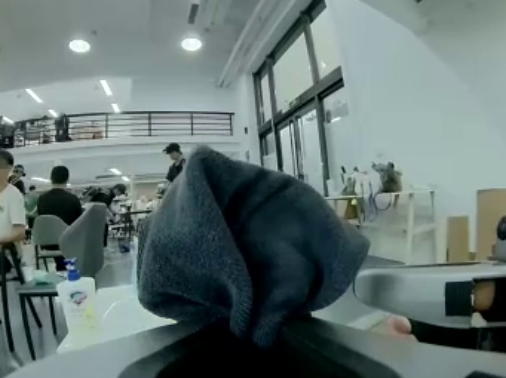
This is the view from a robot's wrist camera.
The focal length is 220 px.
<question>Between the bottle located at (76, 292) and the cloth located at (241, 243), which is at greater depth?</question>
<answer>the bottle</answer>
<question>Looking at the cloth located at (241, 243), how wide is it?</question>
<answer>around 7.1 cm</answer>
